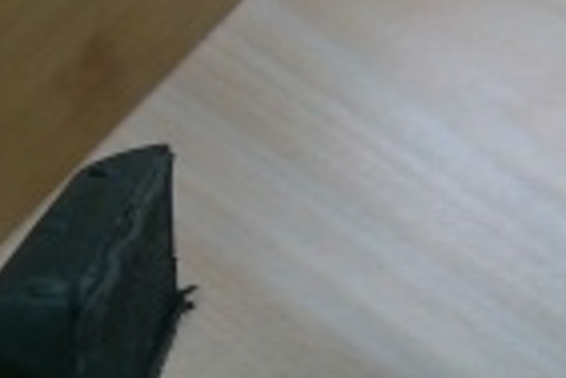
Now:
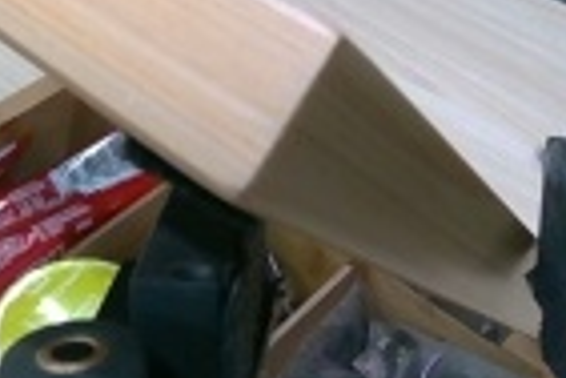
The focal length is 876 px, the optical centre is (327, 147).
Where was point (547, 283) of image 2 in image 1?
on the gripper
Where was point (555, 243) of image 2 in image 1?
on the gripper
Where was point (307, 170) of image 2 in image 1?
moved
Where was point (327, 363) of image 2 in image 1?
out of view
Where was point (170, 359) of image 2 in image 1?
on the gripper
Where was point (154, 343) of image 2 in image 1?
on the gripper
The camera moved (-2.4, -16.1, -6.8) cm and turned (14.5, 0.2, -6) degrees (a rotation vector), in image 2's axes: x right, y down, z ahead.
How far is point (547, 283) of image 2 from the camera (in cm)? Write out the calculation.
Match in image 1: it moves with the camera, so can't triangulate
Depth: about 9.5 cm
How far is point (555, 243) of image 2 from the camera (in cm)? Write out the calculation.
Match in image 1: it moves with the camera, so can't triangulate
Depth: about 9.3 cm
